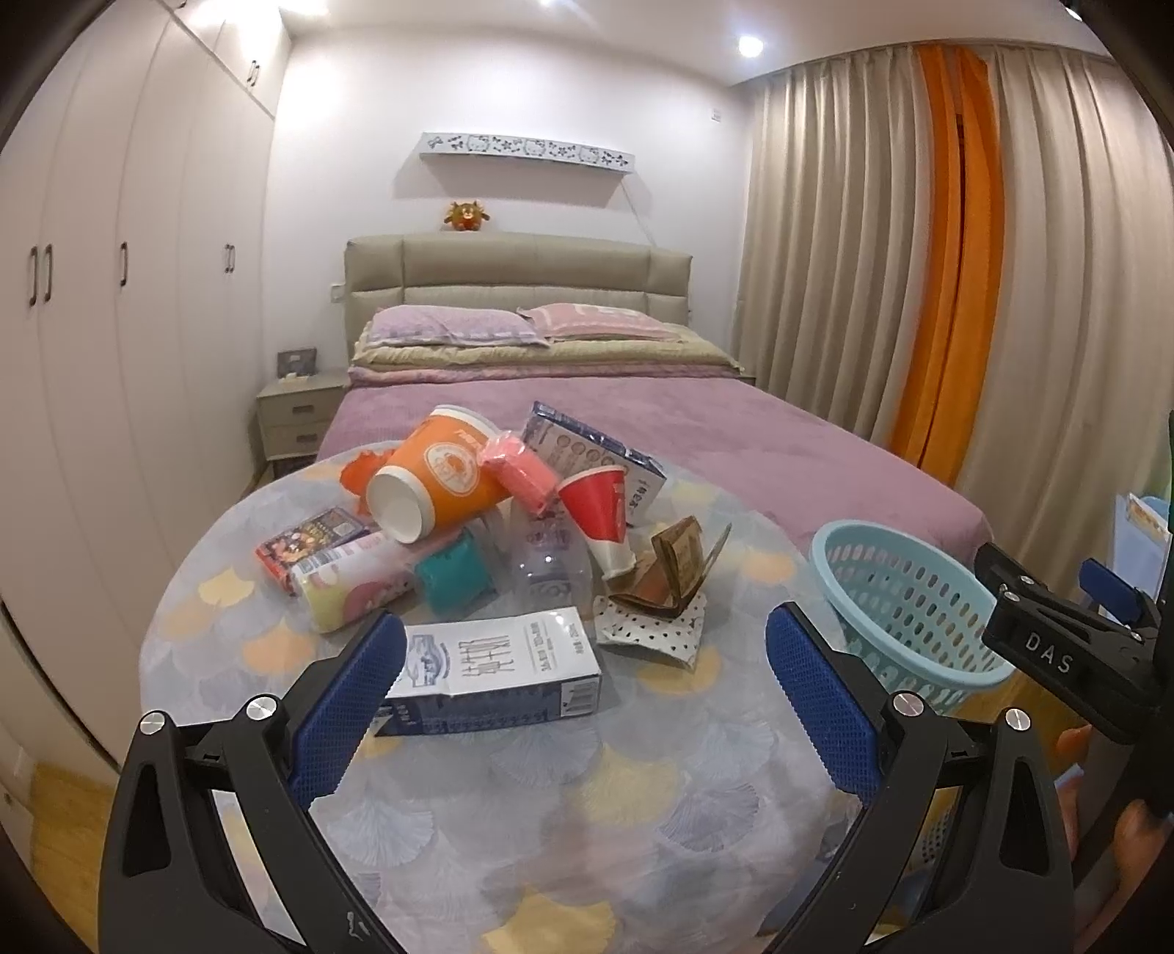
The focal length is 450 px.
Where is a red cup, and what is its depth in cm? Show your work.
Position in the image: (599, 505)
Edge pixels: (589, 468), (604, 577)
Size in pixels = sqrt((604 - 589)^2 + (577 - 468)^2) = 110 px
True size ≈ 7.6 cm
Depth = focal length * true size / size in pixels = 450 * 7.6 / 110 = 31.1 cm
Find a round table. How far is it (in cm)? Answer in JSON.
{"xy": [469, 821], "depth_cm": 17.4}
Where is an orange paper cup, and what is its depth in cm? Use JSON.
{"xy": [439, 478], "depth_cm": 29.4}
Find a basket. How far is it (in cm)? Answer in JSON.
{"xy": [902, 609], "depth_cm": 47.3}
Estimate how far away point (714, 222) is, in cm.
252.4
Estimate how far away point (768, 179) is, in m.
2.211
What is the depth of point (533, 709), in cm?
22.6
